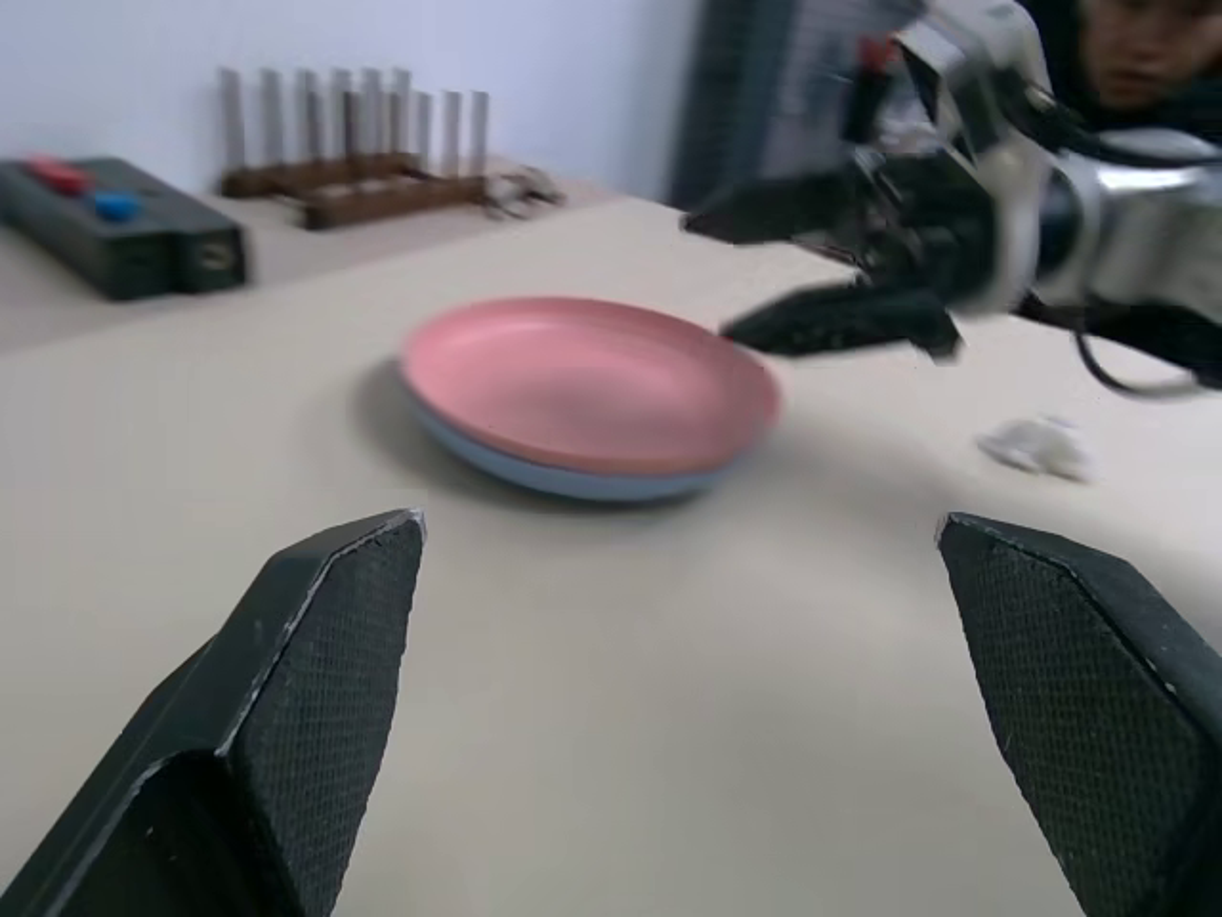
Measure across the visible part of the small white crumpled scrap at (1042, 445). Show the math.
True size: about 5.8 cm
Edge pixels: (983, 434), (1084, 453)
Size in the image = sqrt((1084 - 983)^2 + (453 - 434)^2) = 103 px
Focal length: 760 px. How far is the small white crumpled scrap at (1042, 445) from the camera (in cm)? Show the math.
Depth = focal length * true size / size in the image = 760 * 5.8 / 103 = 42.8 cm
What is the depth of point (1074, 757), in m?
0.073
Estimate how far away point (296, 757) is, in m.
0.065
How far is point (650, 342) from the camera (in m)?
0.453
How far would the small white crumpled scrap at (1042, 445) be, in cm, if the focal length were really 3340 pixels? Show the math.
Depth = focal length * true size / size in the image = 3340 * 5.8 / 103 = 188.1 cm
